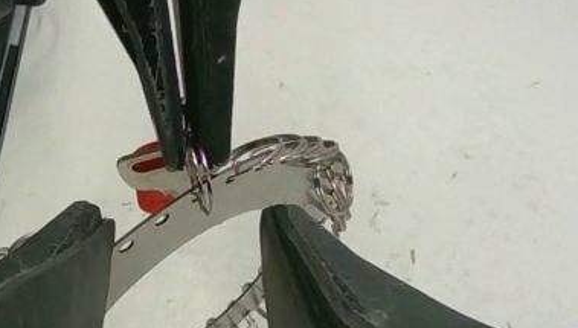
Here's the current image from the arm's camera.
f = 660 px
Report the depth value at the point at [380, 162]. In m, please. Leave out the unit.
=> 0.613
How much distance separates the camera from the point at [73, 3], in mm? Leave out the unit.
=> 621
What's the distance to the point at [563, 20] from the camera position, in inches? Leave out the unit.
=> 30.7
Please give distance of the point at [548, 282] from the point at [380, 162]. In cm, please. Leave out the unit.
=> 16.9
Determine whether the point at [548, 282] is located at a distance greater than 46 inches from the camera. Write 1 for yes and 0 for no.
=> 0
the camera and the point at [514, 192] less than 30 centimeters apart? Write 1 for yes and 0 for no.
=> 0
